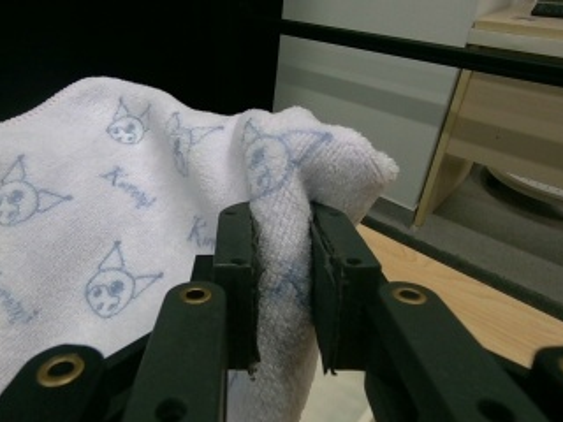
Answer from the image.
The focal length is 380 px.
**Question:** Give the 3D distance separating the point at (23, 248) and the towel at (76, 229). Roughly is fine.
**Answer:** Approximately 2 cm

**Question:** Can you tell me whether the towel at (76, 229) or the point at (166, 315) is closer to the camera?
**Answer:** The point at (166, 315)

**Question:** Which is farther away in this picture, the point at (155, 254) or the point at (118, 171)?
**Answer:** The point at (118, 171)

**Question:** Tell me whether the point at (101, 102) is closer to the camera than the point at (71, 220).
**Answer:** No

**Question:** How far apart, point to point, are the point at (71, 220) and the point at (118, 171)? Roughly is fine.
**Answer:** Approximately 3 cm

